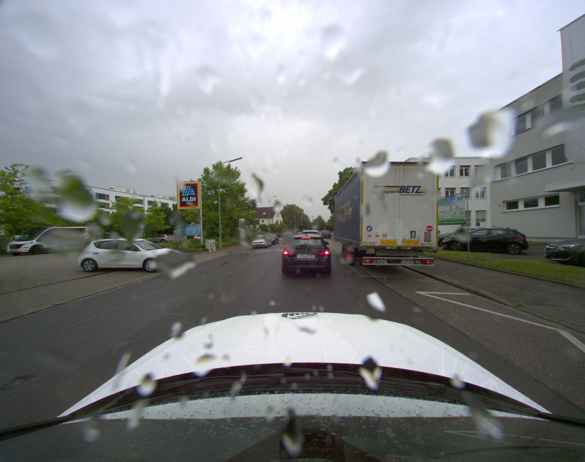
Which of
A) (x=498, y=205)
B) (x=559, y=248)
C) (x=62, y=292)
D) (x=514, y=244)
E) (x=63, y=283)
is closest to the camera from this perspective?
(x=62, y=292)

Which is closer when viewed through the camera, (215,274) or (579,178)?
(215,274)

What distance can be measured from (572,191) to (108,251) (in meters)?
28.8

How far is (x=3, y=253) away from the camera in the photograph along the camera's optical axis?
21.1 metres

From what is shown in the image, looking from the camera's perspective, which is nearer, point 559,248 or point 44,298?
point 44,298

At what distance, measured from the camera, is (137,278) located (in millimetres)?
8488

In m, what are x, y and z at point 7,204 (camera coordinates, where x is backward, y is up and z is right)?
(-20.43, 2.34, -26.98)

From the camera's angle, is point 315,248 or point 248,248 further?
point 248,248

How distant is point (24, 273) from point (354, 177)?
1366 cm

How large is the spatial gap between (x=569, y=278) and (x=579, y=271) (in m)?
1.41

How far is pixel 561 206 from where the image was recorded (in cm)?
1620

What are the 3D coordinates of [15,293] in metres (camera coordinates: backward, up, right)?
(-6.20, -1.79, -7.96)

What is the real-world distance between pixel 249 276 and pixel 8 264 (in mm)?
15750

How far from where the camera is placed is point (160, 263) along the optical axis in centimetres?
975

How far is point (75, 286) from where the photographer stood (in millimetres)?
7165

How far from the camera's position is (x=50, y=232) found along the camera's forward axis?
21844mm

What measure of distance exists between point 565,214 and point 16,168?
4968 centimetres

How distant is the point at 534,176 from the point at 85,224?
5035 cm

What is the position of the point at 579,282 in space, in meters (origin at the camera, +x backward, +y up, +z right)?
(-5.39, -1.28, 6.97)

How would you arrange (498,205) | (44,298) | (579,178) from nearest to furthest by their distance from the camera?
1. (44,298)
2. (579,178)
3. (498,205)

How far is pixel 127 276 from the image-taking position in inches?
348

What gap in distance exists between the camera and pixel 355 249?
8877mm

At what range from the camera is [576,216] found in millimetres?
15442
